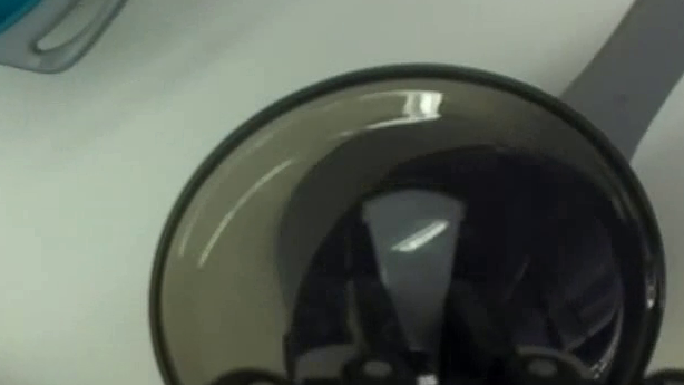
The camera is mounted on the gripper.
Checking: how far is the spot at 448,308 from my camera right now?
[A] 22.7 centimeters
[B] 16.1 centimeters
B

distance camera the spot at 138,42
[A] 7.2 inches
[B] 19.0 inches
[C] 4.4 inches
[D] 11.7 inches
D

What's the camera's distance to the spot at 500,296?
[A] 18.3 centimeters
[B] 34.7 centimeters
A

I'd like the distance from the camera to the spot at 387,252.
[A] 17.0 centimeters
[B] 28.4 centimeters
A

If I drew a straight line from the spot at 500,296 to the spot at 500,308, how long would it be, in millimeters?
3 millimeters

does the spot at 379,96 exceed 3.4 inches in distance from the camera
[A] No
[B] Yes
B

